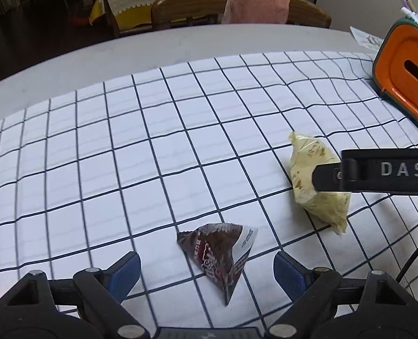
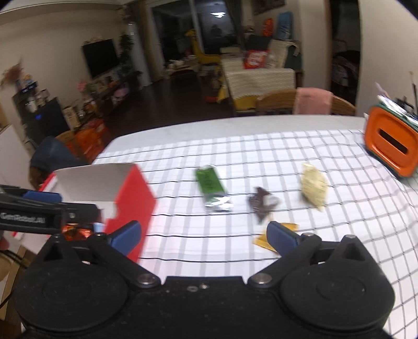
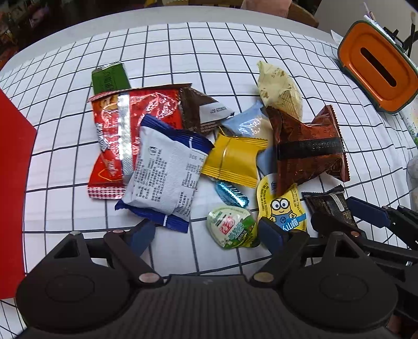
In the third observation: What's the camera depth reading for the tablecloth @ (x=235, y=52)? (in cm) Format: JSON {"estimate_cm": 27.0}
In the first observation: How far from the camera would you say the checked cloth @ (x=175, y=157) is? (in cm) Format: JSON {"estimate_cm": 24.6}
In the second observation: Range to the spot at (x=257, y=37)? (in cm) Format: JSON {"estimate_cm": 281.8}
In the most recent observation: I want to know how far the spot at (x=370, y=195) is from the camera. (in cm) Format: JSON {"estimate_cm": 20.5}
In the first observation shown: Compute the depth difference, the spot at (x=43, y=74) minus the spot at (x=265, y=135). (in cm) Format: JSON {"estimate_cm": 5.4}
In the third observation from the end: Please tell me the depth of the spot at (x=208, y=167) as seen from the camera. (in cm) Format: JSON {"estimate_cm": 24.2}
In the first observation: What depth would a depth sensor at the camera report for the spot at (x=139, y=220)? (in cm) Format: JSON {"estimate_cm": 20.8}
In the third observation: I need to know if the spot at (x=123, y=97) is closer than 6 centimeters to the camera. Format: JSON {"estimate": false}
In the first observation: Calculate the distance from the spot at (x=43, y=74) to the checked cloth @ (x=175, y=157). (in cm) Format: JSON {"estimate_cm": 27.5}
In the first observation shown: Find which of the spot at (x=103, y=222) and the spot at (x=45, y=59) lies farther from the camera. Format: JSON {"estimate": "spot at (x=45, y=59)"}
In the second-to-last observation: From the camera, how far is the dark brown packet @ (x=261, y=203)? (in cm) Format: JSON {"estimate_cm": 31.8}
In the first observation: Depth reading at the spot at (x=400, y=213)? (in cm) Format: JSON {"estimate_cm": 22.8}
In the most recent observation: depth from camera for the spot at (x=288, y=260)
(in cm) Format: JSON {"estimate_cm": 6.7}
